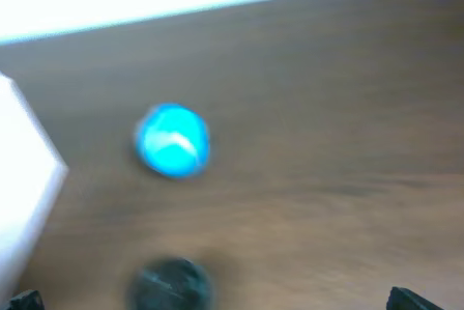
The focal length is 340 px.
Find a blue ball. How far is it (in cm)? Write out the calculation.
Position in the image: (172, 133)
Endpoints: (172, 104), (172, 177)
Span in the image = 177 - 104 = 73 px
Physical span ≈ 6.3 cm
Distance = focal length · physical span / span in the image = 340 · 6.3 / 73 = 29.3 cm
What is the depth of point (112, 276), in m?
0.25
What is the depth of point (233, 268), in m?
0.24
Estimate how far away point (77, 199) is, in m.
0.31
